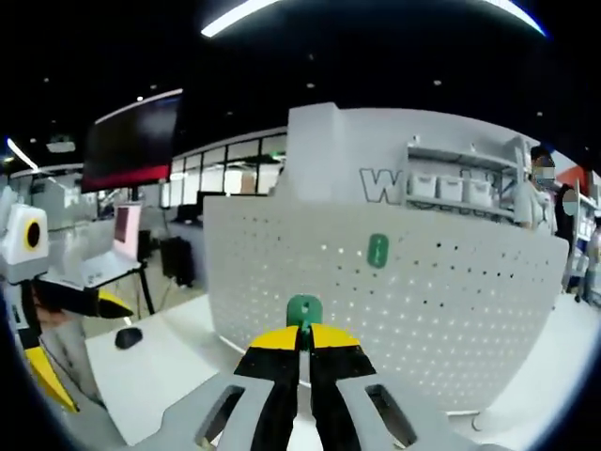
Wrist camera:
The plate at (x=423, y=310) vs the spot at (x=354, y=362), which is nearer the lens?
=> The spot at (x=354, y=362).
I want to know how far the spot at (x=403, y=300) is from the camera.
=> 232 mm.
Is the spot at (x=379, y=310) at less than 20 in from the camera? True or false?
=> True.
